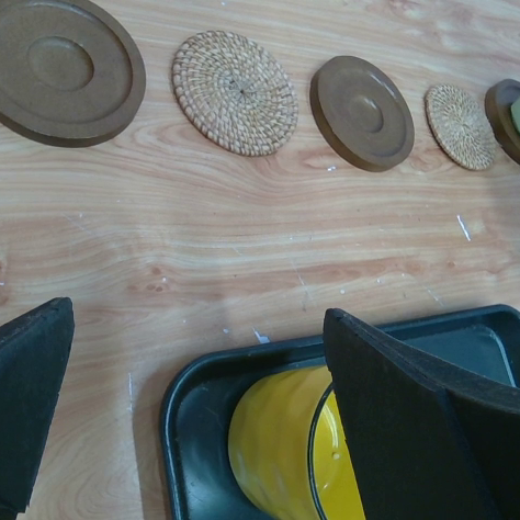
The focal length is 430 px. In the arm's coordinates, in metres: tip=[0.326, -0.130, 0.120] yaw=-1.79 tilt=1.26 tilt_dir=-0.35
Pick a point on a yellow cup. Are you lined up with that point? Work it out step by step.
Yellow cup: at (285, 449)
Spot straight below the gripper: (124, 353)
Gap right in the image: about 0.064 m
Gap up in the image: about -0.046 m
Image right, in the arm's axes = (cos(yaw), sin(yaw)) = (cos(-1.79), sin(-1.79)) = (-0.217, -0.976)
Image up, in the arm's axes = (-sin(yaw), cos(yaw)) = (0.976, -0.217)
Move = gap right * image right + gap up * image up = 0.064 * (-0.217, -0.976) + (-0.046) * (0.976, -0.217) = (-0.059, -0.052) m
New position = tip + move = (0.326, -0.130) + (-0.059, -0.052) = (0.267, -0.182) m
Distance to move = sqrt((-0.059)^2 + (-0.052)^2) = 0.079 m
Lined up (within 0.02 m)? 0.079 >= 0.02, so no
